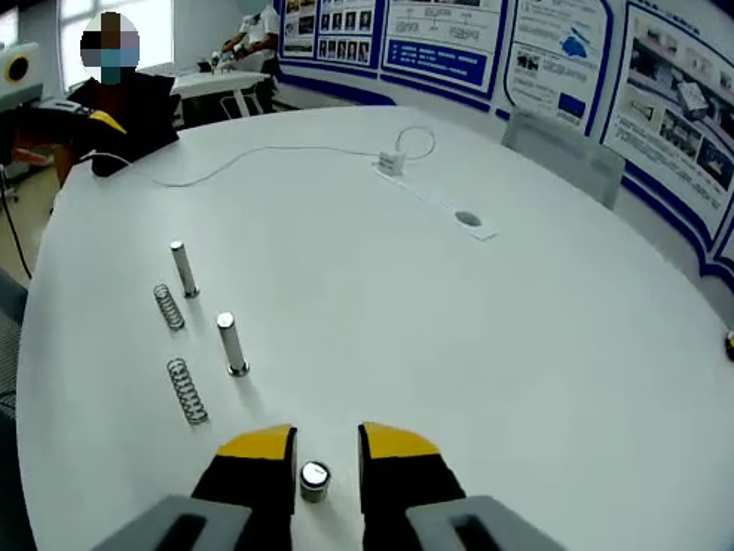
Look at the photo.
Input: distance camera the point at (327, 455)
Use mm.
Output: Around 180 millimeters.
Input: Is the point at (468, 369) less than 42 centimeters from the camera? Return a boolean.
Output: True
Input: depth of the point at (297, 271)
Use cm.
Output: Around 31 centimeters.
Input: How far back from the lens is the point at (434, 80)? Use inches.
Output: Around 85 inches.
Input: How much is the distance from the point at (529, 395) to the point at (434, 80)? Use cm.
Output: Around 260 centimeters.
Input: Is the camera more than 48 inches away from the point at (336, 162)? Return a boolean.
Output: False
